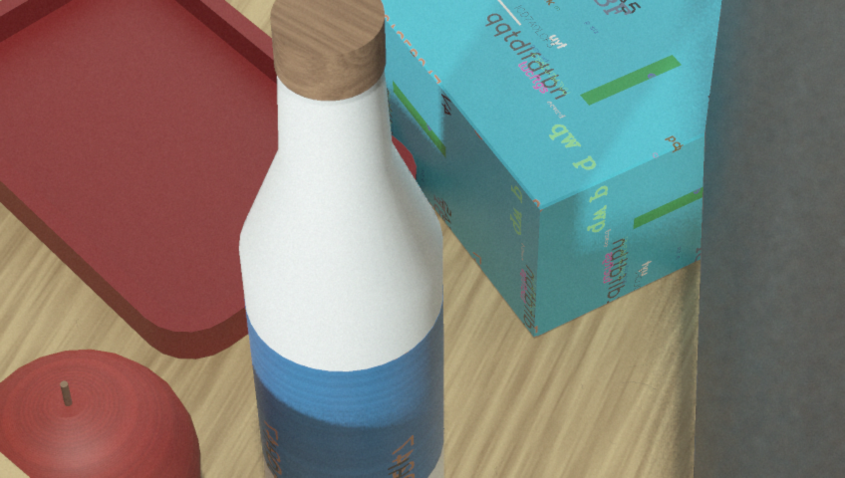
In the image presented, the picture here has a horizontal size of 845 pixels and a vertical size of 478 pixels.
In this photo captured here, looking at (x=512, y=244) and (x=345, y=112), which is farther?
(x=512, y=244)

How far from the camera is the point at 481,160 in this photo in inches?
30.41

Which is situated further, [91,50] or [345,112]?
[91,50]

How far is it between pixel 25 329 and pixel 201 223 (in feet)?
0.255

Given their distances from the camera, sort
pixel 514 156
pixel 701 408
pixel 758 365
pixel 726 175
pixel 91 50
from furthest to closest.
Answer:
1. pixel 91 50
2. pixel 514 156
3. pixel 701 408
4. pixel 726 175
5. pixel 758 365

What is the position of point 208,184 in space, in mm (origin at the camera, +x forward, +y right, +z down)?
(843, -82, -21)

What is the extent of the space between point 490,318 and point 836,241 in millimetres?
506

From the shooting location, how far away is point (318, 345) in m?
0.637

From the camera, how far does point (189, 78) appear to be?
0.879 metres

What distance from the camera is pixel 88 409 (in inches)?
27.24

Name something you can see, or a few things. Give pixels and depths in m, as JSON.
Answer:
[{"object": "bottle", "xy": [342, 265], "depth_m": 0.618}]

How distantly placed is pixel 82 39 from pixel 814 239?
0.604m

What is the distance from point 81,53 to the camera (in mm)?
889

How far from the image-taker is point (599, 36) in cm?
79.4

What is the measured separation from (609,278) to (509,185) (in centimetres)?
6.2

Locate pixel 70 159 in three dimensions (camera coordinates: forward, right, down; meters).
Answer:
(0.852, -0.136, -0.031)

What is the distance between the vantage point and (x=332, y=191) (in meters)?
0.606

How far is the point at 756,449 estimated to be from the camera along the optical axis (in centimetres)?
40.5
